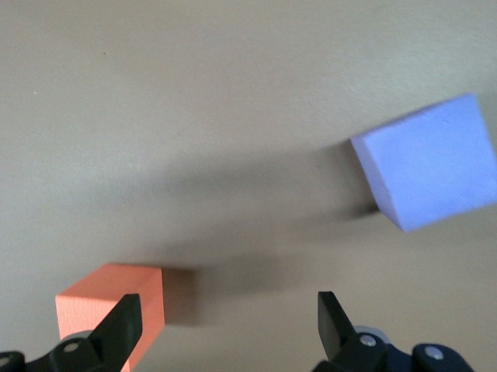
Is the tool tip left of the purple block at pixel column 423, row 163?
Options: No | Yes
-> Yes
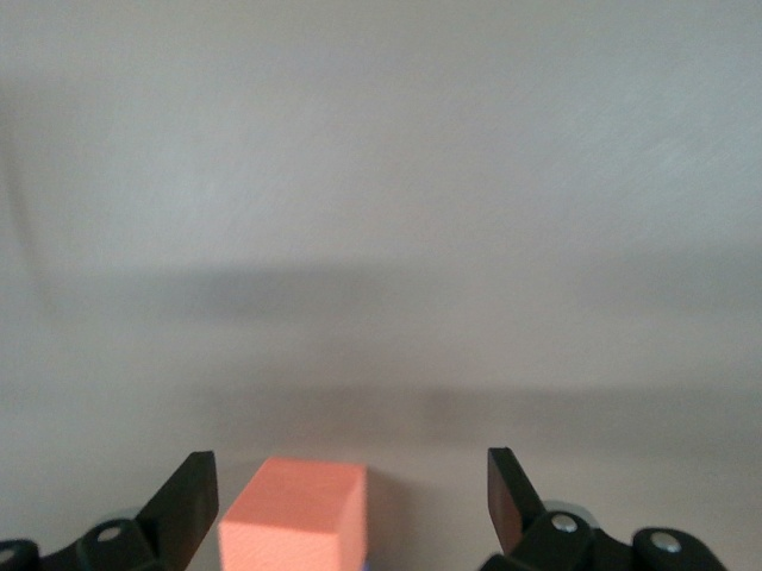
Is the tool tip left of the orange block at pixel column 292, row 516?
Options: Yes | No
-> No
